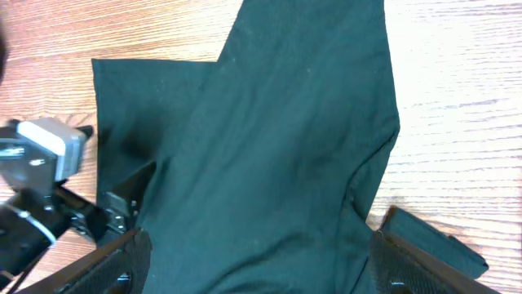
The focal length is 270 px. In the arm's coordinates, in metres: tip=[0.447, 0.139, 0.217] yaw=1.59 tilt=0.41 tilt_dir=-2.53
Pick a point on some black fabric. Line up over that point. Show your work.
Black fabric: at (285, 122)
Where the gripper would land: (303, 159)
Gap right in the image ~ -0.023 m
Gap up in the image ~ 0.042 m
Image right, in the arm's axes = (cos(yaw), sin(yaw)) = (cos(1.59), sin(1.59)) = (-0.019, 1.000)
Image up, in the arm's axes = (-sin(yaw), cos(yaw)) = (-1.000, -0.019)
Move = gap right * image right + gap up * image up = -0.023 * (-0.019, 1.000) + 0.042 * (-1.000, -0.019) = (-0.042, -0.024) m
Goal = tip + move = (0.447, 0.139) + (-0.042, -0.024) = (0.405, 0.115) m
Length of the move = sqrt((-0.042)**2 + (-0.024)**2) = 0.048 m
Lined up to begin with (within 0.02 m)? 0.048 >= 0.02, so no
